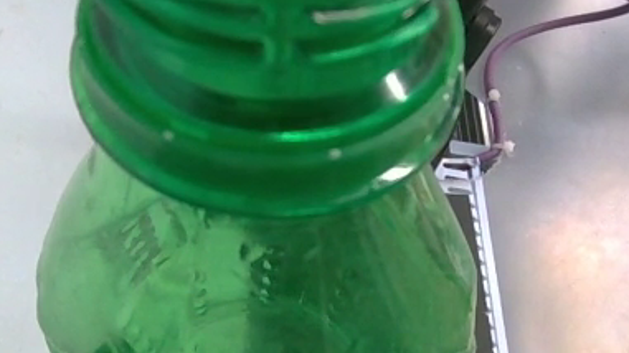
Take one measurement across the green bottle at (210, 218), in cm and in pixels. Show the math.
Real span ≈ 5.7 cm
Edge pixels: (55, 218), (453, 218)
Span in the image = 453 − 55 = 398 px
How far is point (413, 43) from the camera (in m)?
0.065
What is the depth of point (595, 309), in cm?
42.3
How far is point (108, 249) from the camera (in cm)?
8.2
